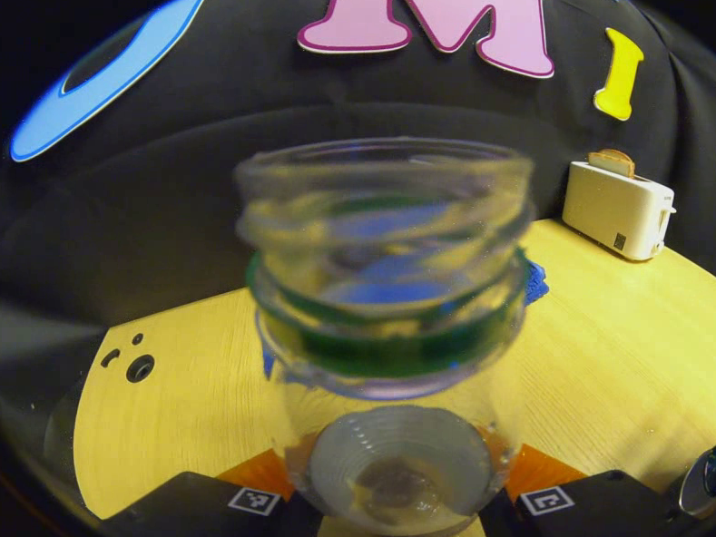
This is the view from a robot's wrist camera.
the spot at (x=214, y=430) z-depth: 216 mm.
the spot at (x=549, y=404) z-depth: 194 mm.
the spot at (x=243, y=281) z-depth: 409 mm.
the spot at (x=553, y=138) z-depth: 374 mm.
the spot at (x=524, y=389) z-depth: 216 mm.
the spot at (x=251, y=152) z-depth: 291 mm.
